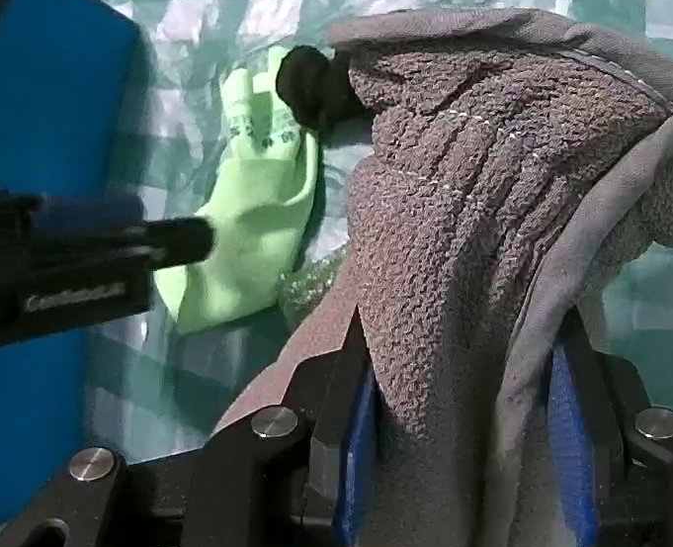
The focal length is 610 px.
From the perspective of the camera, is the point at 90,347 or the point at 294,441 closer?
the point at 294,441

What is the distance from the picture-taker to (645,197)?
0.331 ft

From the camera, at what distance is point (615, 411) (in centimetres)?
8.1

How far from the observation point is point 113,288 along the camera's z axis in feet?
0.560

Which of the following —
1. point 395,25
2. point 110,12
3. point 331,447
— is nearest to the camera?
point 331,447

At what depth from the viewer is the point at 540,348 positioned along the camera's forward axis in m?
0.104

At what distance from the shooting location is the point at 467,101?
0.099 metres

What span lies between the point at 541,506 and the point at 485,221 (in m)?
0.070

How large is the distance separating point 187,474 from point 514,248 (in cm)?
6.4

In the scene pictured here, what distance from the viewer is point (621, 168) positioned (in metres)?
0.096

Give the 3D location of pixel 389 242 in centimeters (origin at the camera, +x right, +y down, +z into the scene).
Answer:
(0.9, -0.5, 10.5)

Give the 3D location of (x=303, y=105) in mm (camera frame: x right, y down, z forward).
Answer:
(-15, -72, 258)

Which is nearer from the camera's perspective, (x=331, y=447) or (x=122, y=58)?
(x=331, y=447)

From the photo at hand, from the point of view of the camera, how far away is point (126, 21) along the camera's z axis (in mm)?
344

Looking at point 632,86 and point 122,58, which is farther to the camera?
point 122,58

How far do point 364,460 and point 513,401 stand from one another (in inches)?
1.33

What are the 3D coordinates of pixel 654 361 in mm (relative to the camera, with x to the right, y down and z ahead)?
(117, 37, 207)

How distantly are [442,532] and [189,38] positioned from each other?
307 mm

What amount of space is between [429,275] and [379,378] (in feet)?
0.064

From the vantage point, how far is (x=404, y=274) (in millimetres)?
103

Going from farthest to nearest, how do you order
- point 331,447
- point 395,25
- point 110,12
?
point 110,12 > point 395,25 > point 331,447

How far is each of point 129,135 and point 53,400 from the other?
0.162m

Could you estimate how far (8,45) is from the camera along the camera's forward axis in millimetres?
270
